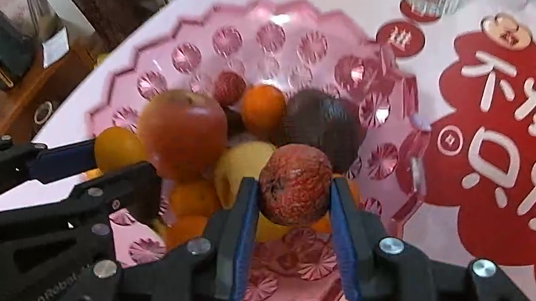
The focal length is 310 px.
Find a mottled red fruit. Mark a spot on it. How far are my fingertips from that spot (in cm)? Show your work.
Where the fingertips would meet: at (295, 191), depth ≈ 12.9 cm
Mottled red fruit: at (296, 176), depth ≈ 11.0 cm
Forward = object depth − fingertip depth = 11.0 − 12.9 = -1.9 cm
Right of the fingertips ≈ 0.0 cm
Down from the fingertips ≈ -1.1 cm
Total distance = √(forward² + right² + down²) = √((-1.9)² + 0.0² + (-1.1)²) = 2.2 cm
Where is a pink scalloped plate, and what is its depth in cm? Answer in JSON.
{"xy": [293, 46], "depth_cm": 28.8}
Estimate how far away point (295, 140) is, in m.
0.215
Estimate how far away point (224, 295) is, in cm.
6.7
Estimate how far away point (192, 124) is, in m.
0.204
